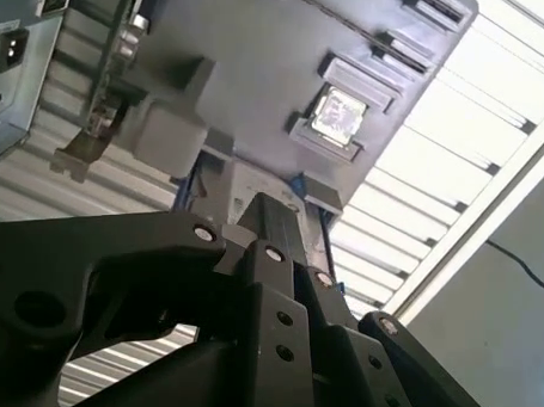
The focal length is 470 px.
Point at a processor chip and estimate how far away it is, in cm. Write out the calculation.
Position in the image: (338, 113)
Opposite edges: (316, 104), (358, 127)
Apparent size = √((358 - 316)² + (127 - 104)²) = 48 px
Real size ≈ 3.5 cm
Distance from the camera = focal length × real size / apparent size = 470 × 3.5 / 48 = 34.3 cm
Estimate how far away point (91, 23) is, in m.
0.323
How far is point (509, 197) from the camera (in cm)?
38.7
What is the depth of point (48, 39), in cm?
31.8
